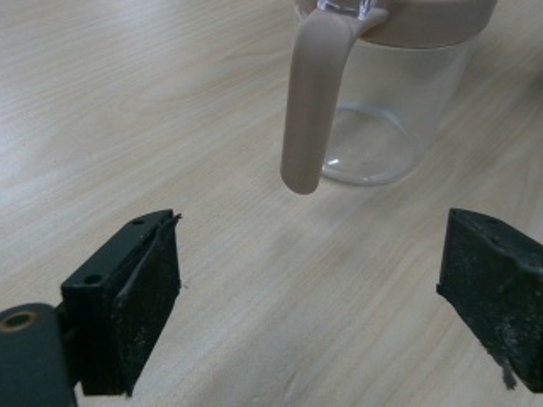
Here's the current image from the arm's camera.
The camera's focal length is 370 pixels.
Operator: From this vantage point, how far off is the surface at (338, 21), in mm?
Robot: 111 millimeters.
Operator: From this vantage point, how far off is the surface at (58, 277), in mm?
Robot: 150 millimeters.
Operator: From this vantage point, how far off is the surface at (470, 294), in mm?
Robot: 83 millimeters.
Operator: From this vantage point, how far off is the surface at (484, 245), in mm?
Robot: 78 millimeters.
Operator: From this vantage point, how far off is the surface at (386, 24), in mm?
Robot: 122 millimeters.
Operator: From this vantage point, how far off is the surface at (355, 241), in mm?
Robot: 164 millimeters.
